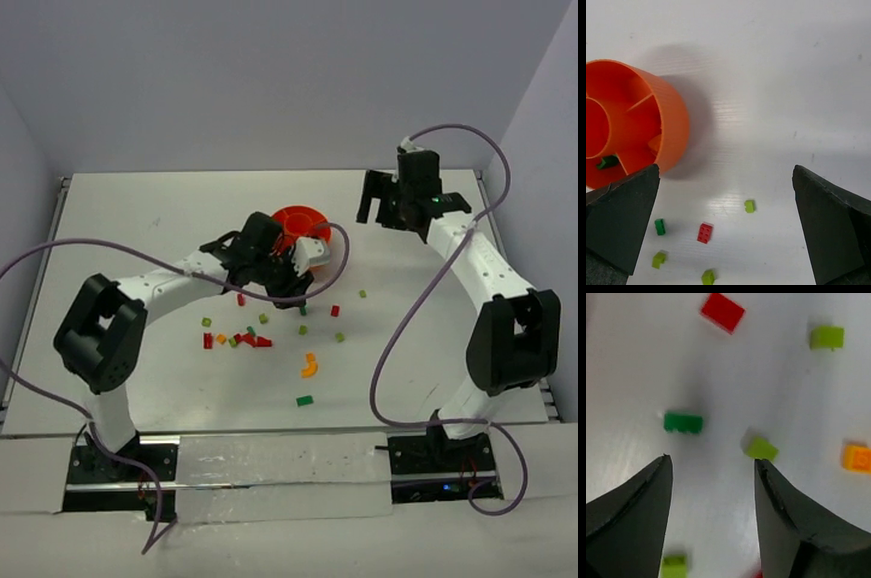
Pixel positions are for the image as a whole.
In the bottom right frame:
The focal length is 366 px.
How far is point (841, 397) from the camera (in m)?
0.238
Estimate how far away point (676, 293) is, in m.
0.226
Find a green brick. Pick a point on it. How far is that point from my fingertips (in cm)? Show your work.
Where the fingertips would meet: at (711, 465), depth ≈ 14.9 cm
Green brick: at (682, 422), depth ≈ 22.3 cm
Ahead = object depth − fingertip depth = 22.3 − 14.9 = 7.4 cm
Right of the fingertips ≈ -2.1 cm
Down from the fingertips ≈ -1.8 cm
Total distance = √(ahead² + right² + down²) = √(7.4² + (-2.1)² + (-1.8)²) = 7.9 cm
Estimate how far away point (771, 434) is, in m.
0.235
